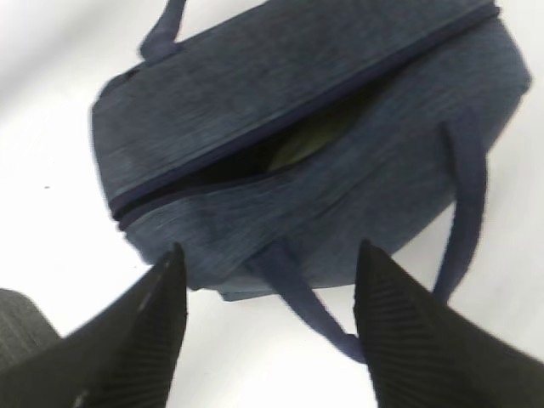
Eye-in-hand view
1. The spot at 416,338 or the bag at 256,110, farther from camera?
The bag at 256,110.
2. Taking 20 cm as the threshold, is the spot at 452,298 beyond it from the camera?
Yes.
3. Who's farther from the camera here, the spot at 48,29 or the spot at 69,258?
The spot at 48,29.
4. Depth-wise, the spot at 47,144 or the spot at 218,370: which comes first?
The spot at 218,370.
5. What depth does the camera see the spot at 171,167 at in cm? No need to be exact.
19 cm.
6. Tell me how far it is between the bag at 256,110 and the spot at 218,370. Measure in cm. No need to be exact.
23 cm.
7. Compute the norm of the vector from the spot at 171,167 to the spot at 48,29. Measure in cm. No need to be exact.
38 cm.
